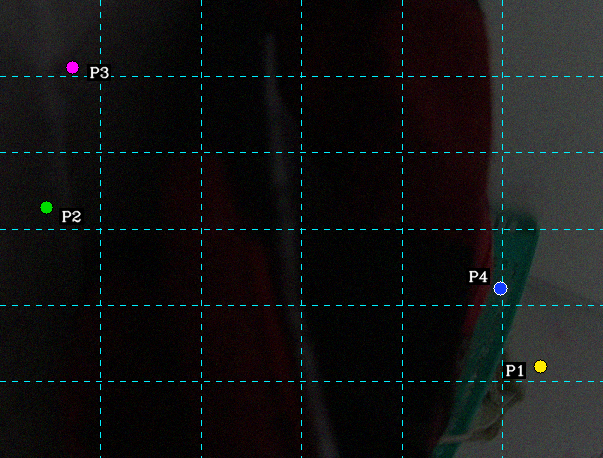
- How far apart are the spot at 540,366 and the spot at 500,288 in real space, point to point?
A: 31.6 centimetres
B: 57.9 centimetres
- A: 31.6 centimetres
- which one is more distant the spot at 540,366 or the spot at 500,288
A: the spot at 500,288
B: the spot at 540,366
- B: the spot at 540,366
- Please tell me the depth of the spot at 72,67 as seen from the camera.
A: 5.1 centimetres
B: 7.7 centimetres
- A: 5.1 centimetres
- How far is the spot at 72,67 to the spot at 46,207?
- 2.1 centimetres
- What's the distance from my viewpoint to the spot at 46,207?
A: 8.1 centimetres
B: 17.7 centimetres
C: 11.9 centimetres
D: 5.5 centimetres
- D: 5.5 centimetres
